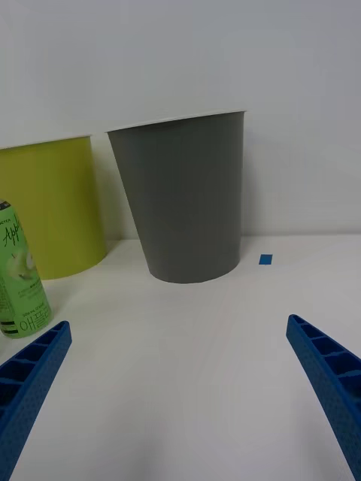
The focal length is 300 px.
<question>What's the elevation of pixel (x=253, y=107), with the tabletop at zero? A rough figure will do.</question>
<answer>about 232 millimeters</answer>
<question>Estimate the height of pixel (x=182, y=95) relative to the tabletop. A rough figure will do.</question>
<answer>about 270 millimeters</answer>
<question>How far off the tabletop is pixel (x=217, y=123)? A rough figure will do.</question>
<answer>about 217 millimeters</answer>
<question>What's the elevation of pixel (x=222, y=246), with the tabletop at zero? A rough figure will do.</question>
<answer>about 49 millimeters</answer>
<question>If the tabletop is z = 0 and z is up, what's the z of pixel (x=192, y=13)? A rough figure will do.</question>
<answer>about 384 millimeters</answer>
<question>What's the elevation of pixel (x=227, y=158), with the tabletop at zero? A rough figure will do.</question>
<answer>about 172 millimeters</answer>
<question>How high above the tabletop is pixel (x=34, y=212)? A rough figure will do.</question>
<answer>about 127 millimeters</answer>
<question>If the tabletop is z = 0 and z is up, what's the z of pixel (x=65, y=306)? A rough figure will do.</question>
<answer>about 0 millimeters</answer>
